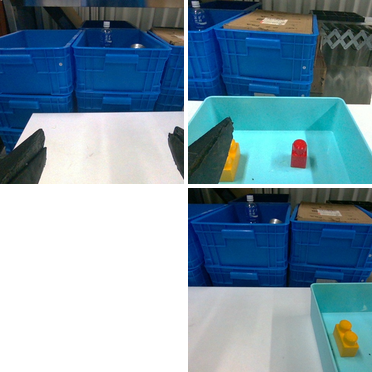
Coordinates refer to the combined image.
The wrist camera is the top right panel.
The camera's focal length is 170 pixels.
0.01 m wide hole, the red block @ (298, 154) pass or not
nope
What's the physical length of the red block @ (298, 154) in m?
0.06
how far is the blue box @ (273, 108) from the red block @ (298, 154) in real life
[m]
0.12
